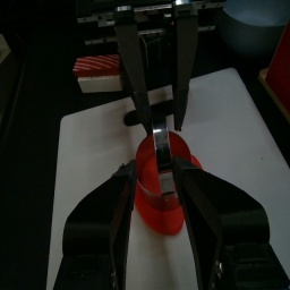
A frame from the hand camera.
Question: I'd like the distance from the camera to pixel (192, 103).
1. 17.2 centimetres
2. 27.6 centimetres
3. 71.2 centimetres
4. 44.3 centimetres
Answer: 2

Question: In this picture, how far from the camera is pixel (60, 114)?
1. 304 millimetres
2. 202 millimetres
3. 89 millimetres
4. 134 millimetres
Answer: 1

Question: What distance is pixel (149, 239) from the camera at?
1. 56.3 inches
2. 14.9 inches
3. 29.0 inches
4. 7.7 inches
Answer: 4

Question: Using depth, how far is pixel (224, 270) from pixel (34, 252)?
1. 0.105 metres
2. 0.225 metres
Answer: 2

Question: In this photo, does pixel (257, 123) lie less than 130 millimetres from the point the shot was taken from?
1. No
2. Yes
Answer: 1

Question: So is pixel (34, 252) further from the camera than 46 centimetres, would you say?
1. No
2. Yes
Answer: 1

